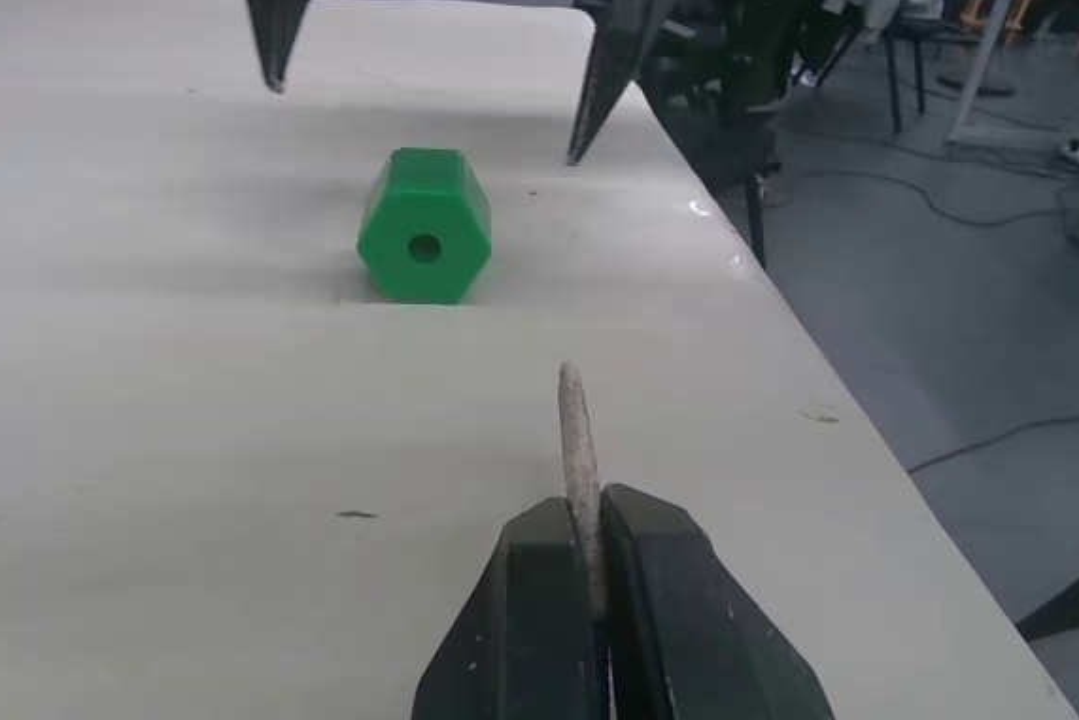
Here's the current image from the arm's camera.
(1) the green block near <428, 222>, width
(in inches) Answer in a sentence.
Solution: To grasp the green block near <428, 222>, the gripper must open about 1.2 in.
